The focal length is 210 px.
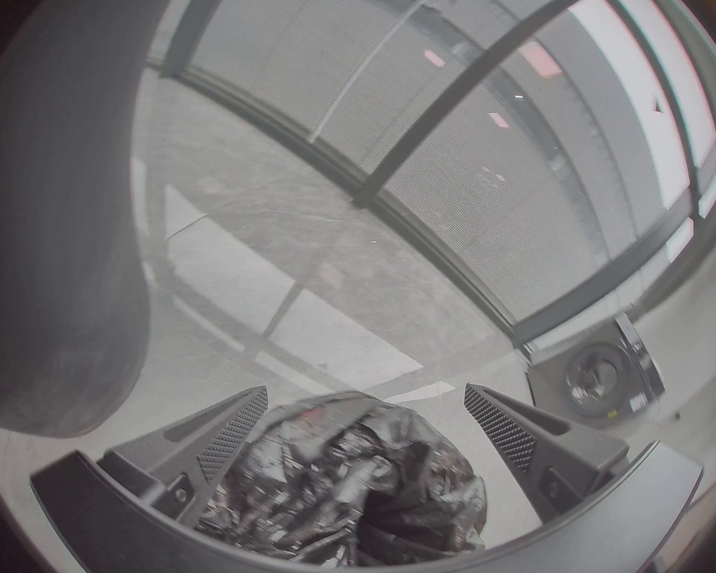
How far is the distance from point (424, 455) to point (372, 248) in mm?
742

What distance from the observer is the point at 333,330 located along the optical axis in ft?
1.612

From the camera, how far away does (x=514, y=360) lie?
1.190m

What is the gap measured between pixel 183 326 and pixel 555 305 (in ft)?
6.304

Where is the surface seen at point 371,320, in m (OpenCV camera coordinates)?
(0.038, 0.095, 0.589)

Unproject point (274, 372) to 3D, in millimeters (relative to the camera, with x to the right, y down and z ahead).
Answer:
(-154, 158, 357)

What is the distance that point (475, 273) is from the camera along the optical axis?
3.922 ft

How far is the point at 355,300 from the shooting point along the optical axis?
0.598 meters

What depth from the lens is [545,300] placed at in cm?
118.5

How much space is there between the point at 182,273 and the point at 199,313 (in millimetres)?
92

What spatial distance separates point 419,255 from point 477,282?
1.566 ft

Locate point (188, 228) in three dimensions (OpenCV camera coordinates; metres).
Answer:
(-0.389, -0.131, 0.393)

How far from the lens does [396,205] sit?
1.052 m

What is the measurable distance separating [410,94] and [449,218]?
63.5cm

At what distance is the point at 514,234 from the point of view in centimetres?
97.5

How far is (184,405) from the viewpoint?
0.236m

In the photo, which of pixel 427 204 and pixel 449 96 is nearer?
pixel 449 96

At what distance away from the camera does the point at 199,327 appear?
316 mm

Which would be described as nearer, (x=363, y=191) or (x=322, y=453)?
(x=322, y=453)

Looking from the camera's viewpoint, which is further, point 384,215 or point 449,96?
point 384,215

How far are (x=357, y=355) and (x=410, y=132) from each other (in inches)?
33.61

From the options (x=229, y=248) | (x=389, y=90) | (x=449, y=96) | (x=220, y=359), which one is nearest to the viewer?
(x=220, y=359)

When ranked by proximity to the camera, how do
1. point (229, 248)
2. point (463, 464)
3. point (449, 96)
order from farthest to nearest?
point (449, 96)
point (229, 248)
point (463, 464)
